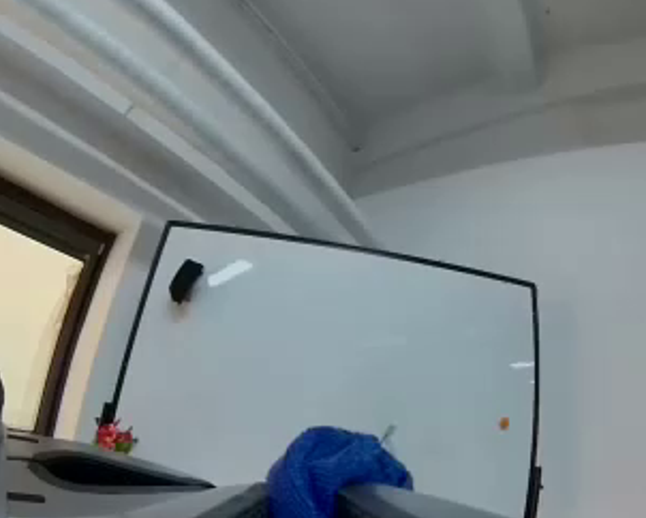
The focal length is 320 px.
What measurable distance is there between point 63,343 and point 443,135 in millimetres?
2277

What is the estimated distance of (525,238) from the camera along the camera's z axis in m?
1.358

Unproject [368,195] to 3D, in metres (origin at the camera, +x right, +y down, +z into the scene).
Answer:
(0.284, -0.394, 2.027)

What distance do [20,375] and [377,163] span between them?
2.228m

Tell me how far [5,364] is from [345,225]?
1470 mm

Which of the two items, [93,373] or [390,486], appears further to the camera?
[93,373]

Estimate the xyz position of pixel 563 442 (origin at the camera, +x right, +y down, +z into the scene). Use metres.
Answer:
(0.878, 0.608, 0.892)

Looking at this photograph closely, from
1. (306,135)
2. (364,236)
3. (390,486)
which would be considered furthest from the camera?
(306,135)

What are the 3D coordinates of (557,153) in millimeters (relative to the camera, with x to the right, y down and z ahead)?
(1173, -572, 1462)

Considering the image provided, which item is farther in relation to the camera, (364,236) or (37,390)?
(364,236)

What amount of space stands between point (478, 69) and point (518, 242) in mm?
1392

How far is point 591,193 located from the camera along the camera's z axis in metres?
1.270

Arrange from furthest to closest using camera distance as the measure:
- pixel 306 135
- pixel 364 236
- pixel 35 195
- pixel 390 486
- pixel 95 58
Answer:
pixel 306 135, pixel 364 236, pixel 35 195, pixel 95 58, pixel 390 486

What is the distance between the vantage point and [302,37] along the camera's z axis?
1.951m

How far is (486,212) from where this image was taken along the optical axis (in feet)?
5.011

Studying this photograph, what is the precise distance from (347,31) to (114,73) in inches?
62.73

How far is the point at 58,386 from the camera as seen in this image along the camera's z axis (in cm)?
90.2

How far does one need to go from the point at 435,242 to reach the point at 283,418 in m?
1.191

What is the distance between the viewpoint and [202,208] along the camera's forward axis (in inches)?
51.99

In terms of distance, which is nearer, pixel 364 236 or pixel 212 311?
pixel 212 311

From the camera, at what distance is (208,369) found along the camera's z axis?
77.9 centimetres

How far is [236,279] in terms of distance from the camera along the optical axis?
0.899 m

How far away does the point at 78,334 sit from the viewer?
100.3cm
